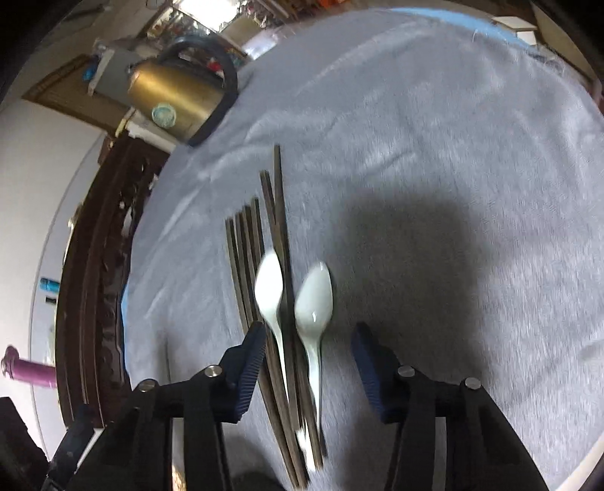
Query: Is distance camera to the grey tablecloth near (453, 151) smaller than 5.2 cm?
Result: no
